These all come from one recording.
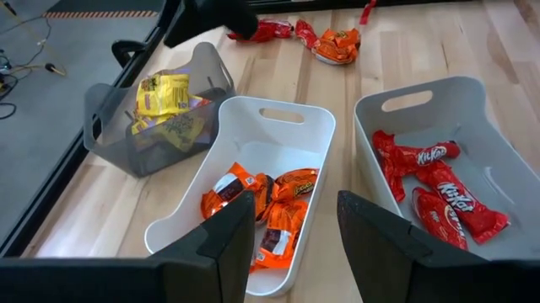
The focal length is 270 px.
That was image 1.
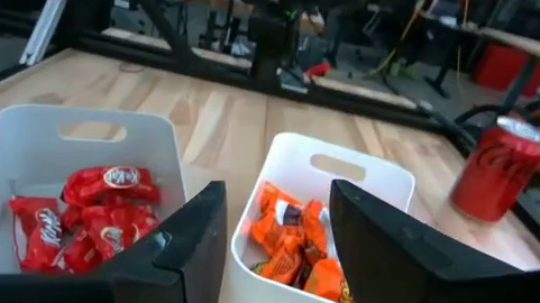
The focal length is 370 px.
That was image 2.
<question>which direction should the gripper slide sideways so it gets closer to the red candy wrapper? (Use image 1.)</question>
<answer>right</answer>
